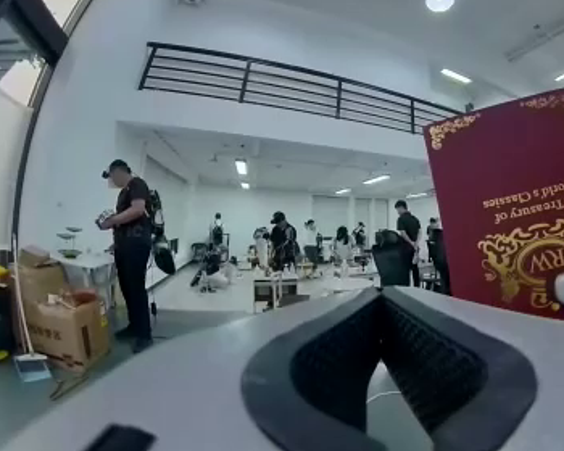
What is the depth value of pixel (x=229, y=302)?
471 cm.
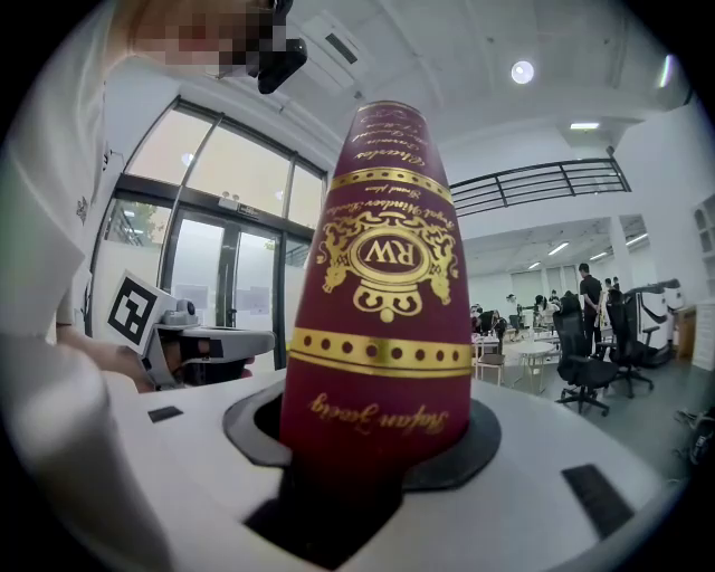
What is the depth value of pixel (x=302, y=170)?
325 cm.
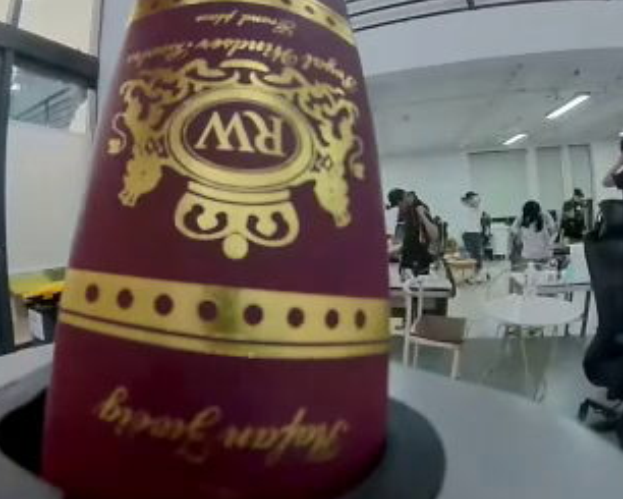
What is the depth value of pixel (x=463, y=60)?
254 cm.
